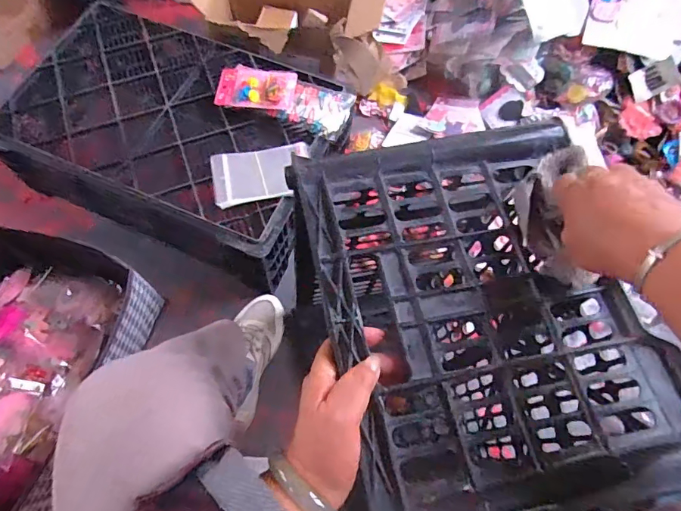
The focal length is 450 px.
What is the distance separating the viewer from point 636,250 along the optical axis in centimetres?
30.5

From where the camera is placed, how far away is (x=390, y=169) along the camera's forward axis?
42.7cm

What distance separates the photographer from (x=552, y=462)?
0.335 meters

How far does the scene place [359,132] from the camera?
1019mm

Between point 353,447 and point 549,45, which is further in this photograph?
point 549,45

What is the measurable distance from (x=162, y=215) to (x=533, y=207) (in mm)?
650

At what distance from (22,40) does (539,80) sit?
4.165ft

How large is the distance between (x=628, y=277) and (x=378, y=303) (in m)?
0.175

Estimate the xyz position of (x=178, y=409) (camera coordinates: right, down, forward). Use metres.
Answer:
(-0.131, 0.123, 0.352)

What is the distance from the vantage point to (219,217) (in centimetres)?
74.0

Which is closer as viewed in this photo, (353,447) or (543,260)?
(353,447)

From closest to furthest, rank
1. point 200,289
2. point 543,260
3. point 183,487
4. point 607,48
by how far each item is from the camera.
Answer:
point 183,487, point 543,260, point 200,289, point 607,48

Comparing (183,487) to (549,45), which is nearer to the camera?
(183,487)

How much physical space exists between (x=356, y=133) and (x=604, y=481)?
0.830m

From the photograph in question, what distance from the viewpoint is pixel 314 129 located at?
80.1cm

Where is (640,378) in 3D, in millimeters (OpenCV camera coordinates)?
(238, 97, 373)

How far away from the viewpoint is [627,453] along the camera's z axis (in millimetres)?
338

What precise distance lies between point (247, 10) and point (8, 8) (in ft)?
1.975

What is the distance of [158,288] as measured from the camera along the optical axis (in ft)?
2.723

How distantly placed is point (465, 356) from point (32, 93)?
0.907 m

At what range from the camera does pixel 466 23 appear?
1.020 meters

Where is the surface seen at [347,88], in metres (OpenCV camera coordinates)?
(0.012, -0.321, 0.858)

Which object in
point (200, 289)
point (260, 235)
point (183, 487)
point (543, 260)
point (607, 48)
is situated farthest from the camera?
point (607, 48)
